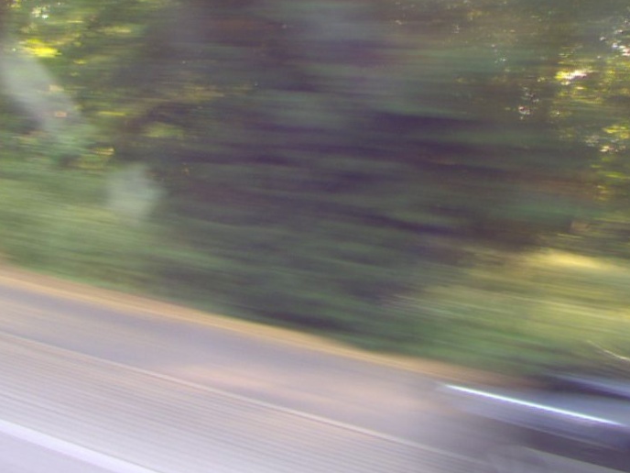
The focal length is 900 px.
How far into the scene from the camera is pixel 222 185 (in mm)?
11342

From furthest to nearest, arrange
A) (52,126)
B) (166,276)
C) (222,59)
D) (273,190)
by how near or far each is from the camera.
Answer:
(52,126)
(166,276)
(273,190)
(222,59)

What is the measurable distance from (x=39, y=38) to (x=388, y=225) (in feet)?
90.7

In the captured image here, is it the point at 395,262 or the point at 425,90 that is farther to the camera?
the point at 395,262

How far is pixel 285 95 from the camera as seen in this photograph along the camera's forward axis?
9.70 meters

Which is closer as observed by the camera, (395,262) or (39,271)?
(395,262)

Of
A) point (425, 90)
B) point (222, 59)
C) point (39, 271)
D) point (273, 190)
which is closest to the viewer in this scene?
point (425, 90)

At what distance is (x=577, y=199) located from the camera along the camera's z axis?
9913mm

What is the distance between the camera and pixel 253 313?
407 inches

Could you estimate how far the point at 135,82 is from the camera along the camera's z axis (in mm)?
18023

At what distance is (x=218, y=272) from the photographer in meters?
10.3

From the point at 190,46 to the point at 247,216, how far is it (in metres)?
2.12

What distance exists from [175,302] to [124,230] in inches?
61.9

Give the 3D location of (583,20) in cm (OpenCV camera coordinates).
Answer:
(221, -172, 765)

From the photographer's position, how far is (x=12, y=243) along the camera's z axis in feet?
41.8

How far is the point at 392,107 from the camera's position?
29.8 feet

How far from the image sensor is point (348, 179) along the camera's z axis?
394 inches

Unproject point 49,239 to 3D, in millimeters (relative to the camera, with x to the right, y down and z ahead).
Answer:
(-3594, 48, 11960)

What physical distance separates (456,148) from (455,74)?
6.60 ft

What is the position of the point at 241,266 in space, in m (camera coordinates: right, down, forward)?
(-0.84, 0.32, 10.11)

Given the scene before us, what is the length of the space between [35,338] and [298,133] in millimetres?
3521

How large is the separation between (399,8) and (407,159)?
1.67m
